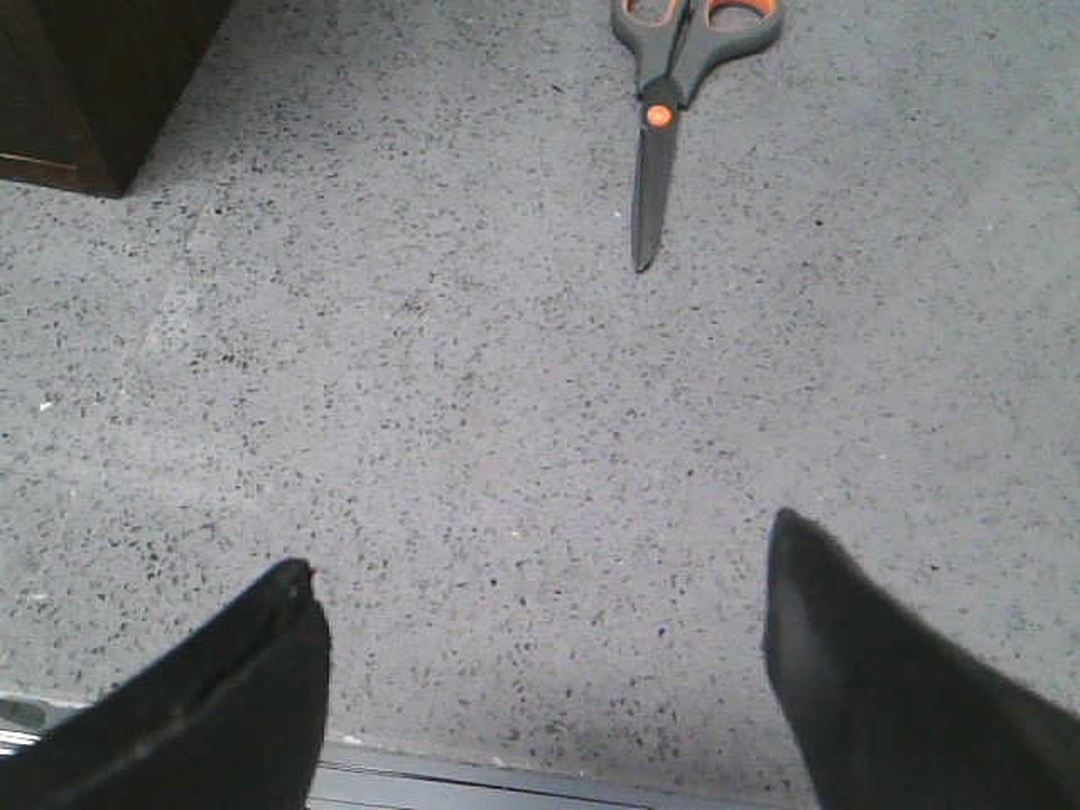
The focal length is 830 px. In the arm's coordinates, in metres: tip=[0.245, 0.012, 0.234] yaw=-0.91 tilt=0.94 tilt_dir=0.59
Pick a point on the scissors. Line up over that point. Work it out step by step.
Scissors: pixel (674, 102)
Going straight down, the gripper lands at: (517, 769)
Error right in the image: about 0.067 m
Error up in the image: about 0.257 m
Image right, in the arm's axes = (cos(yaw), sin(yaw)) = (cos(-0.91), sin(-0.91)) = (0.614, -0.790)
Image up, in the arm's axes = (-sin(yaw), cos(yaw)) = (0.790, 0.614)
Move = error right * image right + error up * image up = 0.067 * (0.614, -0.790) + 0.257 * (0.790, 0.614) = (0.244, 0.105) m
New position = tip + move = (0.245, 0.012) + (0.244, 0.105) = (0.489, 0.117) m
Length of the move = sqrt(0.244^2 + 0.105^2) = 0.266 m
Lined up before the move (within 0.02 m)? 0.266 >= 0.02, so no
